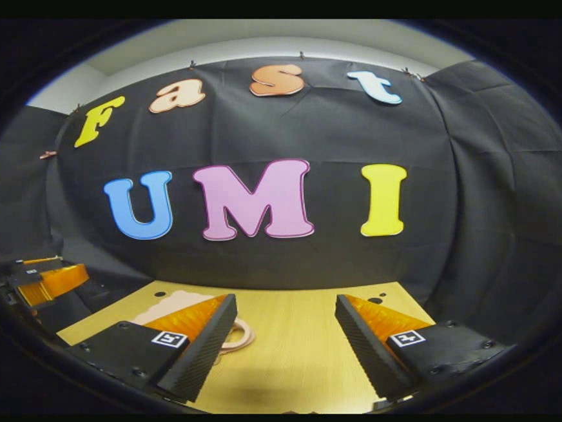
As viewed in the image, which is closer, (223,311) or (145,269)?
(223,311)

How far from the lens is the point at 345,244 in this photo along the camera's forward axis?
0.615 meters

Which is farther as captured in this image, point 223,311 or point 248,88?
point 248,88

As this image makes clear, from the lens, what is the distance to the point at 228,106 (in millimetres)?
530

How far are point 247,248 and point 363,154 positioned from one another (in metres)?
0.512

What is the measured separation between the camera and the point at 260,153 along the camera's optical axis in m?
0.556

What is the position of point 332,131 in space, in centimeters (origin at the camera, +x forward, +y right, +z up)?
(53.4, 15.7, 28.2)

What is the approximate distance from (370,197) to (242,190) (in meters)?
0.398

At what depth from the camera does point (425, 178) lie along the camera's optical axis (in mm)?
543

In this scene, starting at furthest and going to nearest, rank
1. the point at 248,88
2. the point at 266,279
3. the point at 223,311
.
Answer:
the point at 266,279, the point at 248,88, the point at 223,311

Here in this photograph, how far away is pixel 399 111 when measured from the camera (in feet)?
1.627

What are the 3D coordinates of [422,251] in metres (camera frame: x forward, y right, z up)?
(0.611, 0.576, -0.163)

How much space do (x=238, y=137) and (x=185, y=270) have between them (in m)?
0.590

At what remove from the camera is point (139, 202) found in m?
0.603

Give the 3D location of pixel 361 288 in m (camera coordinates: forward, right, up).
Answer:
(0.661, 0.322, -0.337)

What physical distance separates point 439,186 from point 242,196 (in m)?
0.732

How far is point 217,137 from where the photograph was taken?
552 mm

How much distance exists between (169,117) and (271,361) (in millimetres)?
946

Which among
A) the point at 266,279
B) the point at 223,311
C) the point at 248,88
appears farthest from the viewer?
the point at 266,279

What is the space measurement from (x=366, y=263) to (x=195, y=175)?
0.679 m

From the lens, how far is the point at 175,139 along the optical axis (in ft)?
1.834

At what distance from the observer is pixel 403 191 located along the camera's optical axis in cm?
56.1

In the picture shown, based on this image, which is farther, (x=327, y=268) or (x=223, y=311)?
(x=327, y=268)
